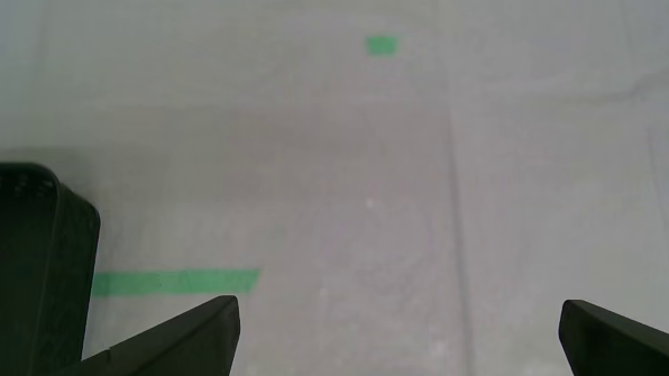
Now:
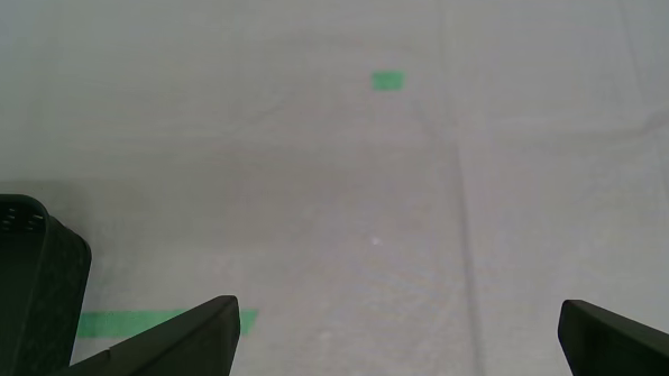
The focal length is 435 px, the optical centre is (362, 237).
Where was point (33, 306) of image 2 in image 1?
[51, 268]
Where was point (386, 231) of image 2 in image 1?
[380, 194]
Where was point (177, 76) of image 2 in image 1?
[174, 42]
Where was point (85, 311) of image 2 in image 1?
[98, 272]
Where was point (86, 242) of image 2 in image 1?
[95, 207]
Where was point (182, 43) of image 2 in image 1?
[176, 7]
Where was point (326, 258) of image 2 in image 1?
[323, 220]
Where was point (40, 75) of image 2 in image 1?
[37, 42]
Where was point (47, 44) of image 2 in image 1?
[41, 9]
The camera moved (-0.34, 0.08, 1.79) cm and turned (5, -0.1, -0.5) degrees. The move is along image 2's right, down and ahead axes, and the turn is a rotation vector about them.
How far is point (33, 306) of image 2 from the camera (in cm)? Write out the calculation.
Same point in image 1: (51, 268)
Lens distortion: small
Corrected for the turn = (51, 268) rotated by (-5, 0.1, 0.5) degrees = (49, 304)
Shift in x = 49 - 33 = 16 px
Pixels from centre = 49 - 362 = -313 px
Depth = (focal length * move right - pixels from centre * move ahead) / shift = (435 * (-0.34) - (-313) * 1.79) / 16 = (-147.9 - (-560.27)) / 16 = 412.37 / 16 = 25.8 cm
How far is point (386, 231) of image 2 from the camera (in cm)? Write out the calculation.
Same point in image 1: (380, 194)
Lens distortion: small
Corrected for the turn = (380, 194) rotated by (-5, 0.1, 0.5) degrees = (381, 232)
Shift in x = 381 - 386 = -5 px, too small to triangulate
Depth by eye ≈ 34.1 cm
